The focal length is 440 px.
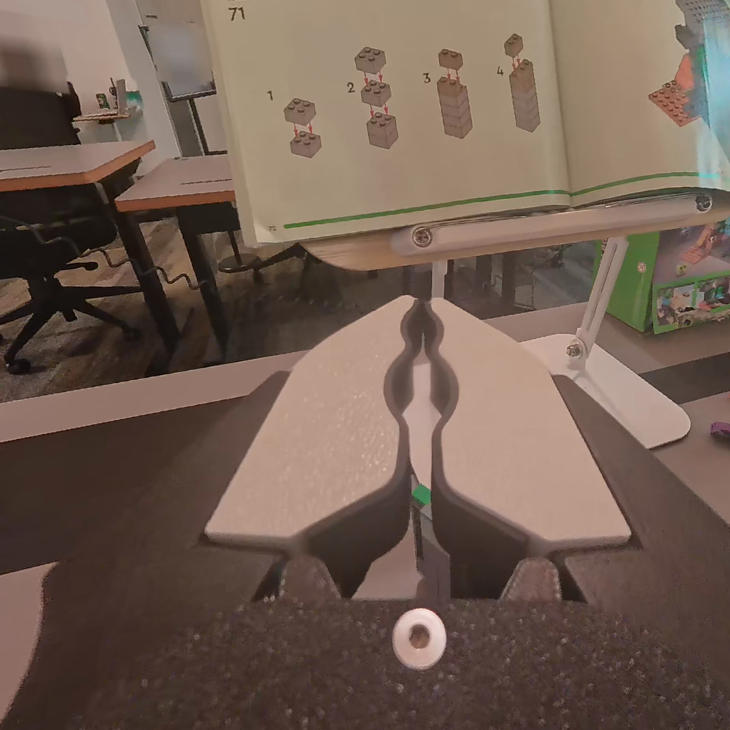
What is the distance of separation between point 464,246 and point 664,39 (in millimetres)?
168

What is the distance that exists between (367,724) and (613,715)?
2.4 cm

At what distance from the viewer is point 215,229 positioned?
1517 mm

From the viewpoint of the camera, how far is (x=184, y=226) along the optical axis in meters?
1.497

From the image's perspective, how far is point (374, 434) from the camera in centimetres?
8.1

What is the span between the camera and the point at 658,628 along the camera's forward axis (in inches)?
2.04

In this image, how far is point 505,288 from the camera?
1.954 meters

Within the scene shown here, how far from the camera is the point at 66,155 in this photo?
166.5 centimetres

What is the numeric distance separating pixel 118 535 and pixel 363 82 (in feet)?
0.783

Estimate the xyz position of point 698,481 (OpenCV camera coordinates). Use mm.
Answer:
(232, 79, 281)

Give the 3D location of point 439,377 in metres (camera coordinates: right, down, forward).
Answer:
(0.018, 0.002, 0.099)

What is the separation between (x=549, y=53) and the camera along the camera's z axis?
22.8 cm

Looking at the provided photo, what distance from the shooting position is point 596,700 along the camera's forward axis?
0.146ft

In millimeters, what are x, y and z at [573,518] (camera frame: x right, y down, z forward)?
(32, 23, 64)

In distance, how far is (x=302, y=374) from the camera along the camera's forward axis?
0.317ft
